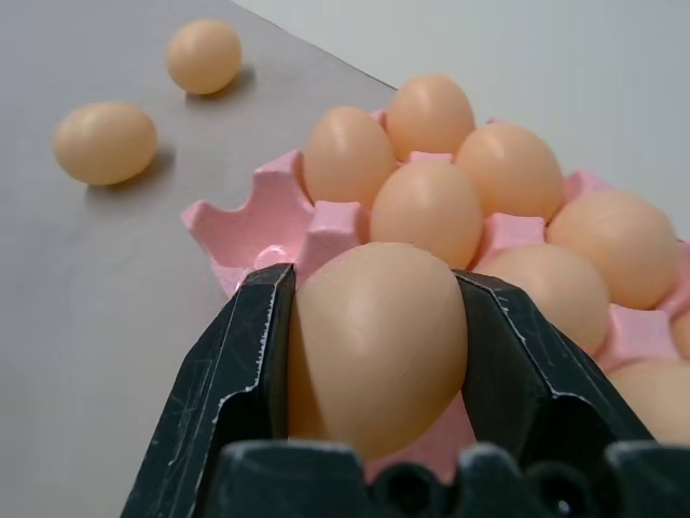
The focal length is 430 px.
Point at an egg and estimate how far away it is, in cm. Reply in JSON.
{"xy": [377, 358], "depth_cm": 7.5}
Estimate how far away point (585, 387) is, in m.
0.062
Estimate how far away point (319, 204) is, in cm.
15.8
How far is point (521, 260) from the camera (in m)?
0.112
